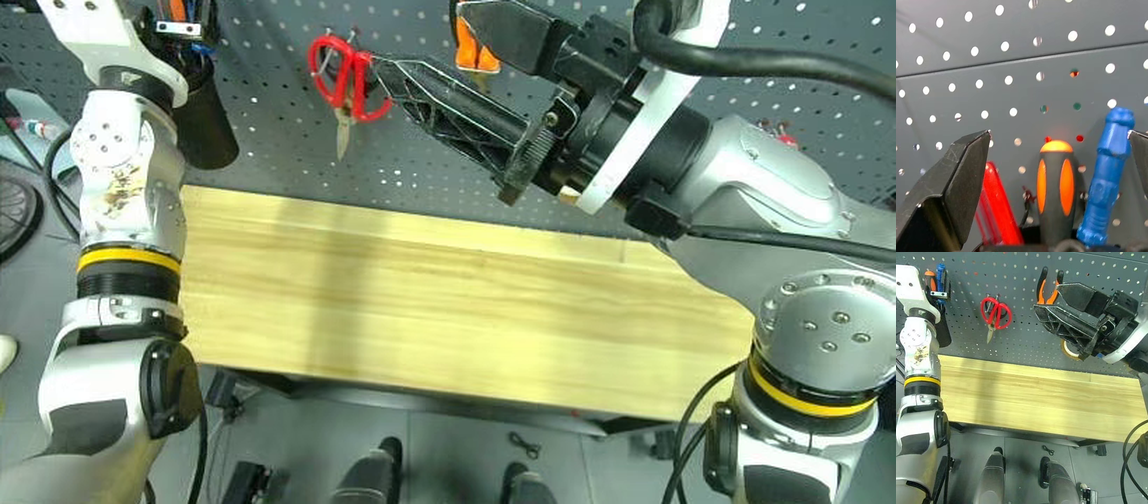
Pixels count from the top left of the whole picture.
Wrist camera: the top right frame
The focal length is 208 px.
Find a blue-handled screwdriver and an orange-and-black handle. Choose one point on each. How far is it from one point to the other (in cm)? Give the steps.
Blue-handled screwdriver: at (1109, 173), depth ≈ 14.1 cm
Orange-and-black handle: at (1053, 183), depth ≈ 15.4 cm
Offset in the image plane ≈ 3.9 cm
Depth offset = 15.4 − 14.1 = 1.3 cm
Distance = √(offset in the image plane² + depth offset²) = √(3.9² + 1.3²) = 4.1 cm
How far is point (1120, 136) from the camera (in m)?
0.143
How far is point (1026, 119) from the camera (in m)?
0.177
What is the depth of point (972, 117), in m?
0.186
